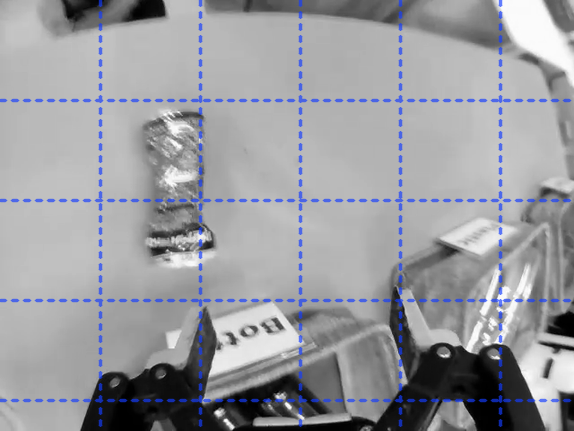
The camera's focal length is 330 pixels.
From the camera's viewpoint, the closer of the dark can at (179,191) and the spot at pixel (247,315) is the dark can at (179,191).
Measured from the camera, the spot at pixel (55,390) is 234mm away.
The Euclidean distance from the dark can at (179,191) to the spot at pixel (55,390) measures 248mm.
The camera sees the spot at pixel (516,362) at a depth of 78mm.
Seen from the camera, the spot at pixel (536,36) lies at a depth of 787mm.
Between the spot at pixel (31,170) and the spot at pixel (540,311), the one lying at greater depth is the spot at pixel (540,311).
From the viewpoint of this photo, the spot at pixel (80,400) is 245mm away.
